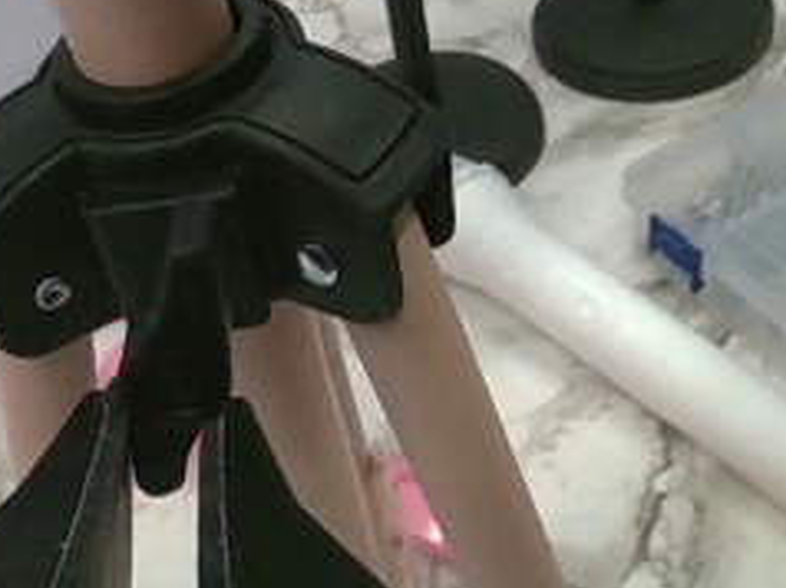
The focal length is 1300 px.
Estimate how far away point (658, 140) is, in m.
0.592
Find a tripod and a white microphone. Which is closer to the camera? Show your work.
Tripod: at (176, 77), depth ≈ 15.1 cm
White microphone: at (500, 252), depth ≈ 51.3 cm
Comparison: 15.1 < 51.3
Closer: tripod
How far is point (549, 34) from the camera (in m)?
0.640
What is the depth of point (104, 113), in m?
0.149
